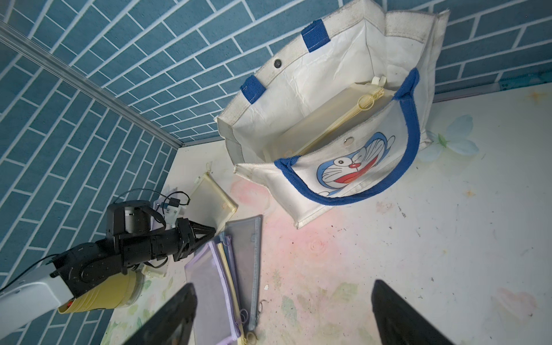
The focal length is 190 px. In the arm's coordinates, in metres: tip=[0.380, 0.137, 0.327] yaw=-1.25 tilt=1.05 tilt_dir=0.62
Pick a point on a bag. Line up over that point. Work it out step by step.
Bag: pixel (355, 46)
Where the gripper would land: (363, 295)
Gap right in the picture ≈ 0.078 m (as if seen from straight overhead; perspective puts the point's pixel left of the landing spot)
Gap up in the picture ≈ 0.349 m
Picture right, in the arm's axes = (cos(yaw), sin(yaw)) = (cos(-1.25), sin(-1.25)) = (0.315, -0.949)
Picture up, in the arm's axes = (-sin(yaw), cos(yaw)) = (0.949, 0.315)
Move = gap right × picture right + gap up × picture up = 0.078 × (0.315, -0.949) + 0.349 × (0.949, 0.315) = (0.356, 0.036) m
Target = tip + move = (0.380, 0.137) + (0.356, 0.036) = (0.736, 0.173) m
Length of the move = √(0.356² + 0.036²) = 0.358 m
Lined up before the move (within 0.02 m)? 0.358 ≥ 0.02, so no
